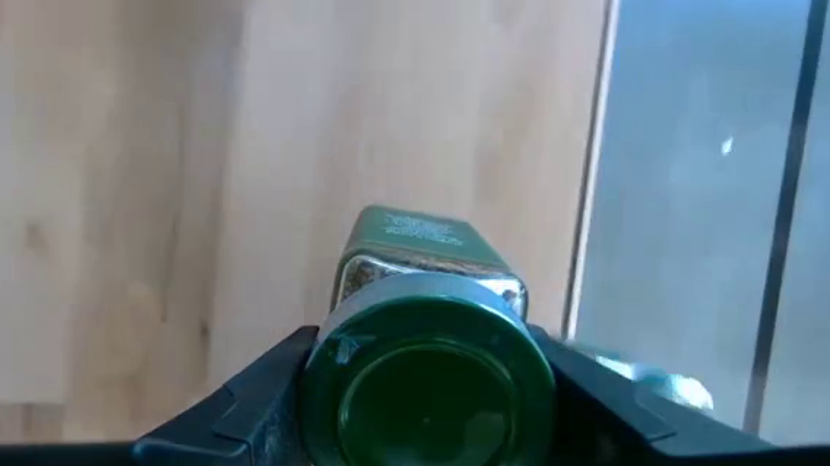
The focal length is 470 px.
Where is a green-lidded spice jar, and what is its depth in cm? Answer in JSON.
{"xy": [428, 380], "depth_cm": 7.8}
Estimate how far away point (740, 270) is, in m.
1.313
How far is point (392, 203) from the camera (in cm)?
24.2
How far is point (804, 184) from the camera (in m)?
1.372
